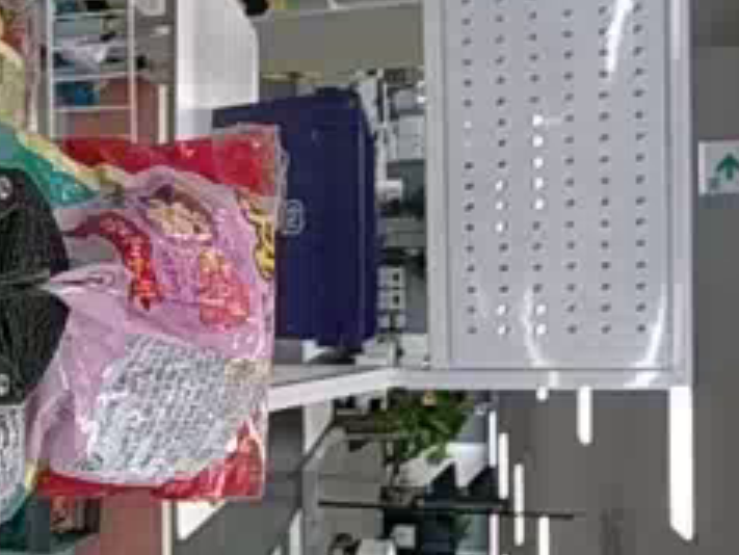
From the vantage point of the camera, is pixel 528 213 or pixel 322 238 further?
pixel 322 238

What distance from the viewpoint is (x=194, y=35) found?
1366mm

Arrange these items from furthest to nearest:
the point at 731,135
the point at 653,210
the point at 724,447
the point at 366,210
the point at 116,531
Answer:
the point at 724,447, the point at 731,135, the point at 116,531, the point at 366,210, the point at 653,210

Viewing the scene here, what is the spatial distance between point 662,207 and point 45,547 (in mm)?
1801

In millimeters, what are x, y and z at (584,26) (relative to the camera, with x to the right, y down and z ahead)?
(161, -190, 531)

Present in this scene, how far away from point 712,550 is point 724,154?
1826mm

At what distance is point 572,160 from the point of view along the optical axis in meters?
0.532

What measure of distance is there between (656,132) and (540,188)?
0.092 m

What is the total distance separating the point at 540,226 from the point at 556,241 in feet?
0.054

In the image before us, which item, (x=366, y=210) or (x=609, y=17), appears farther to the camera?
(x=366, y=210)

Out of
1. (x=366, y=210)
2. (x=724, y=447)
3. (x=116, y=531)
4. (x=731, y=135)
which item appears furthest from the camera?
(x=724, y=447)

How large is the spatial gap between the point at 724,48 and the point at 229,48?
89.63 inches

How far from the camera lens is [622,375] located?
531mm

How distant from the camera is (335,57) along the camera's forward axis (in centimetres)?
266.5

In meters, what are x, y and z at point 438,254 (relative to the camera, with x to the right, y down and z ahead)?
(0.052, -0.018, 0.539)

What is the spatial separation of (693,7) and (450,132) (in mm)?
2348

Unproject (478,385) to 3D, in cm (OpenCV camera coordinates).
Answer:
(8.3, 8.4, 53.9)

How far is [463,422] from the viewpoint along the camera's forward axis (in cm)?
852.0

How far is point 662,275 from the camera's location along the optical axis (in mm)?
529

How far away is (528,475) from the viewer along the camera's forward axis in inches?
279.20

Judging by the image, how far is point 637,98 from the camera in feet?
1.734

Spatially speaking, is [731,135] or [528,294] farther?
[731,135]

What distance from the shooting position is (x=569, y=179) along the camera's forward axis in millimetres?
532
